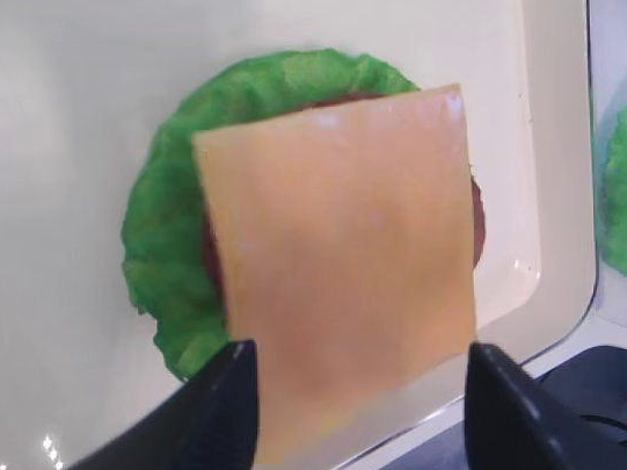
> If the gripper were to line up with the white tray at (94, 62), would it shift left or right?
left
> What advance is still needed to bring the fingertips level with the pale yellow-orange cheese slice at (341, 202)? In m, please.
roughly 0.044 metres
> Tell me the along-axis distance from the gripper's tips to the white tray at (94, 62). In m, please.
roughly 0.067 metres
